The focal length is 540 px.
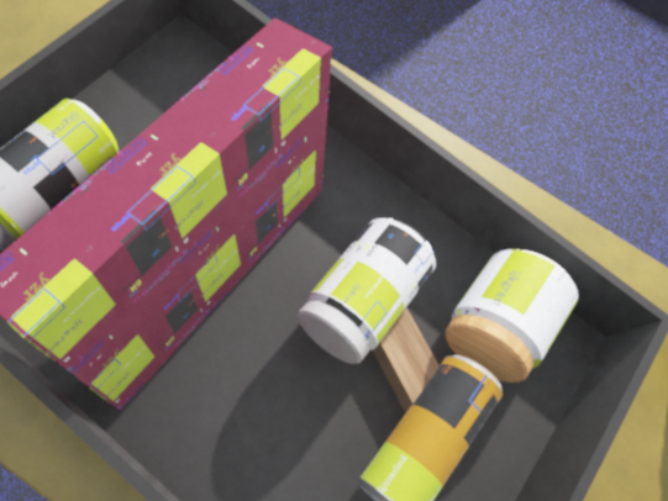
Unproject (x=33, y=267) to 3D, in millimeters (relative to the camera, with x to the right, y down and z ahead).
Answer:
(-176, 10, 295)

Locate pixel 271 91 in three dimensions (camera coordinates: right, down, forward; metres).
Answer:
(-0.045, -0.110, 0.372)

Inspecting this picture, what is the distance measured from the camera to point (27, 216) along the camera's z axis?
0.44 metres

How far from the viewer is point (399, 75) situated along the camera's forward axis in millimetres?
1720

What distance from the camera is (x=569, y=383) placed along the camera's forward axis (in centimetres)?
55.2

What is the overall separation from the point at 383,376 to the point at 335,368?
0.05m

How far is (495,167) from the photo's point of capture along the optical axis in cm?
63.4

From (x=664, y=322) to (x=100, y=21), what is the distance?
0.59 metres

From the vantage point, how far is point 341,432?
48.1cm

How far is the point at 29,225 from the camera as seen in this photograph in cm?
44.3

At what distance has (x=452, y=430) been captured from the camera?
0.42 m

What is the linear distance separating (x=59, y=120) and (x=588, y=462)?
1.732ft

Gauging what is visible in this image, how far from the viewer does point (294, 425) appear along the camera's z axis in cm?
47.4

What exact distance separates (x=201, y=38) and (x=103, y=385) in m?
0.41

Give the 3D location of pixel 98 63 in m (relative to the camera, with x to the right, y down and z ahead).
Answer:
(-0.247, -0.196, 0.539)

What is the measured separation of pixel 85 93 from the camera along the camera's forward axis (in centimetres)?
54.5
